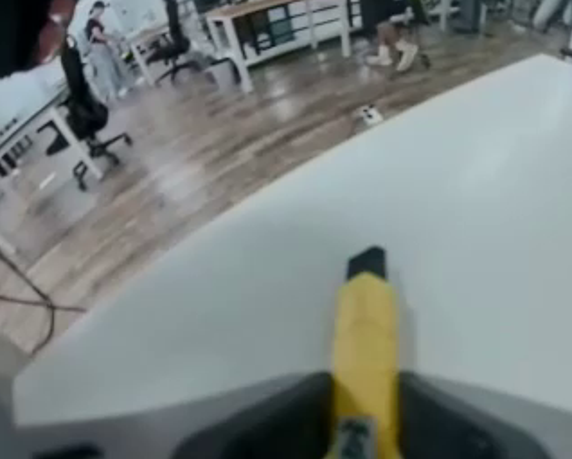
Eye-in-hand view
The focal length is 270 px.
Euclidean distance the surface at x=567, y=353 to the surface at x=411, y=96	226 cm
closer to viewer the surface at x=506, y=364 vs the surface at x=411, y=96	the surface at x=506, y=364
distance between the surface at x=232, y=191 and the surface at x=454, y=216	154 cm
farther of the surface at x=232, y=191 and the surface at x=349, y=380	the surface at x=232, y=191
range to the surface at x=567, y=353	8 cm
